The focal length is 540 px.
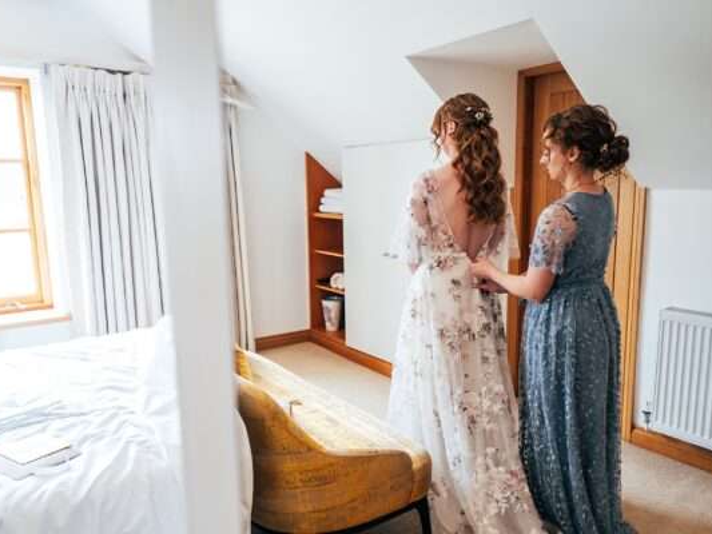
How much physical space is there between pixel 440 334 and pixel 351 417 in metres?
0.46

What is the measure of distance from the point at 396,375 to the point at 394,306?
54.3 inches

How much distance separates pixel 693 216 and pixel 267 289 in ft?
8.81

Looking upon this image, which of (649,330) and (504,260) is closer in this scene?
(504,260)

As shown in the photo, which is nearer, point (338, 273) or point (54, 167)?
point (54, 167)

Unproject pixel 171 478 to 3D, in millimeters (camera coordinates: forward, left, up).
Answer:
(1375, 470, -539)

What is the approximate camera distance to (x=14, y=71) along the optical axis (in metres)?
2.95

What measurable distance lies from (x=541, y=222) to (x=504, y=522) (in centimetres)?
94

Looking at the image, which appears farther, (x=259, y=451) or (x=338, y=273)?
(x=338, y=273)

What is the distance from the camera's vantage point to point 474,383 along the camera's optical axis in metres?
1.79

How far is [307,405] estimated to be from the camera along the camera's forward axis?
78.8 inches

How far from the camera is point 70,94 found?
301 centimetres

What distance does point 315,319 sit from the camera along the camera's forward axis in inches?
165

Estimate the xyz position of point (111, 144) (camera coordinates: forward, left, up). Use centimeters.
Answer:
(315, 143, 72)

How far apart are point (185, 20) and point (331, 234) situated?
3833 mm

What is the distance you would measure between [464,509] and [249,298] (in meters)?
2.39

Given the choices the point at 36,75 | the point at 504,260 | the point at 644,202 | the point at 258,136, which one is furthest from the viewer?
the point at 258,136

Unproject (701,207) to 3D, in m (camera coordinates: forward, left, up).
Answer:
(2.15, -1.34, 0.23)

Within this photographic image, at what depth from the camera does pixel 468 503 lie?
172cm

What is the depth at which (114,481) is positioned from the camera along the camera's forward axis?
134 centimetres

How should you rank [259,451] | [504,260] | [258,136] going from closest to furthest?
[259,451], [504,260], [258,136]

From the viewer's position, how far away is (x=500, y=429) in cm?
179

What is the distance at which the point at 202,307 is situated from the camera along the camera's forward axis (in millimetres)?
347
